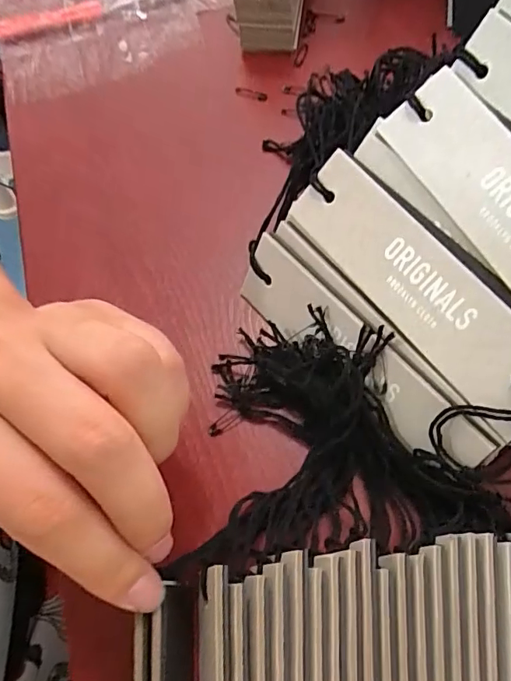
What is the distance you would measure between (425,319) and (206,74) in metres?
0.221

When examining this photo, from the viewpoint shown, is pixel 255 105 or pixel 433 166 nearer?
pixel 433 166

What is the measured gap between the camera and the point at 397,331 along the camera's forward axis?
181 mm

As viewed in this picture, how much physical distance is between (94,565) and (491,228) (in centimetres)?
16.2

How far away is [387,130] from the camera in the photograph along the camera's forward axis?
194 millimetres

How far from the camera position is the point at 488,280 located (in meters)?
0.166

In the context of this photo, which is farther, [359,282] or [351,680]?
[359,282]

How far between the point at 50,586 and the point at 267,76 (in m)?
0.341

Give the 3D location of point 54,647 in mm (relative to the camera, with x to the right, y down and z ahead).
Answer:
(-132, 205, 317)

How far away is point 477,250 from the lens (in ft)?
0.555

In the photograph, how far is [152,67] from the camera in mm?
326

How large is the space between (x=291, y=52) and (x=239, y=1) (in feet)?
0.121

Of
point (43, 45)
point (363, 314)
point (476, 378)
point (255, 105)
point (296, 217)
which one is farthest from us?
point (43, 45)

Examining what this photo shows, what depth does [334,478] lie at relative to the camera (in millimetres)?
179

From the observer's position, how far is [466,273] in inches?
6.69

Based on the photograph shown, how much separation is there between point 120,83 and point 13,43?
75mm

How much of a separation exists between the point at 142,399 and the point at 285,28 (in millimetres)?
257

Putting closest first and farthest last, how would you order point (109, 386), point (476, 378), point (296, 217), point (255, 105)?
point (109, 386) → point (476, 378) → point (296, 217) → point (255, 105)

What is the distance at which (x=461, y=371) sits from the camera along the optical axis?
0.167 metres

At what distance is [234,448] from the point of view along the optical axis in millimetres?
198

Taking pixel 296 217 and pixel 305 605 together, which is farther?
pixel 296 217

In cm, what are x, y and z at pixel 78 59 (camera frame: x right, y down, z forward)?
(-10.0, -16.1, 33.4)

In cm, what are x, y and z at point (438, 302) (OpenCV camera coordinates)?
(6.7, -1.3, 17.4)
